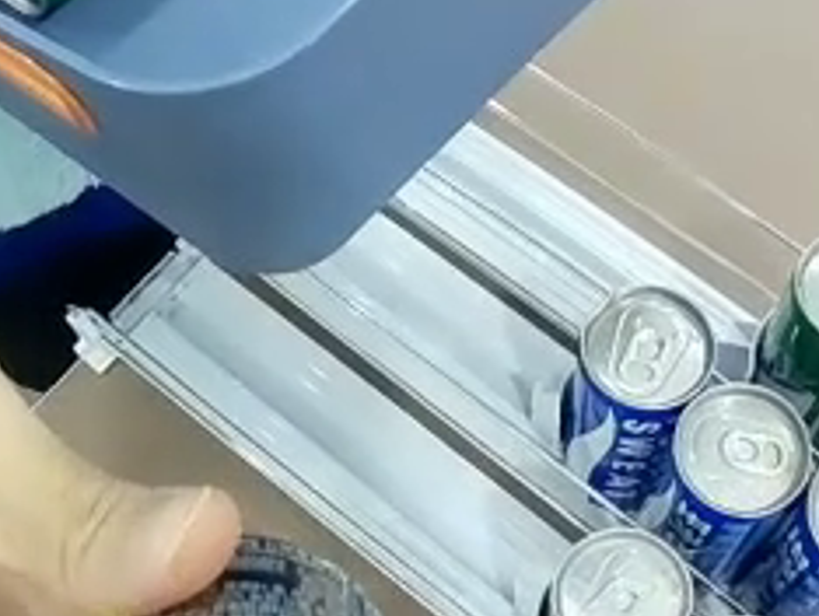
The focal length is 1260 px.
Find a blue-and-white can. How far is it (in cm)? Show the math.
Location: (645, 351)
Edge pixels: (577, 374), (678, 413)
Size in the image = sqrt((678 - 577)**2 + (413 - 374)**2) = 108 px
Real size ~ 4.1 cm
Distance = focal length * real size / size in the image = 1260 * 4.1 / 108 = 47.8 cm
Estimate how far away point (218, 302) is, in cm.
64.3
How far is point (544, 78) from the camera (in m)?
0.656
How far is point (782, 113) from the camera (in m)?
0.628
